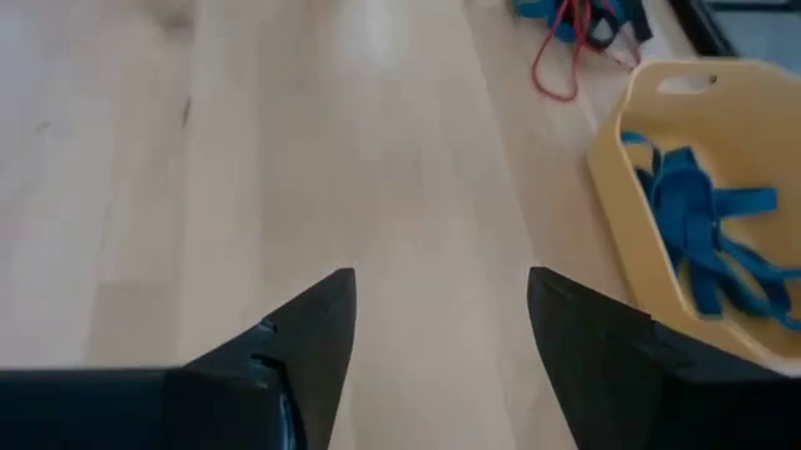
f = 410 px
**Question:** Shift the hand to face the yellow basket at (732, 118): how much over and up or down? No need to be exact.
**Answer:** right by 0.25 meters, then up by 0.02 meters

**Question:** In the approach direction, what's the distance between the fingertips and the yellow basket at (732, 118)? No need to be exact.
**Answer:** ~0.23 meters

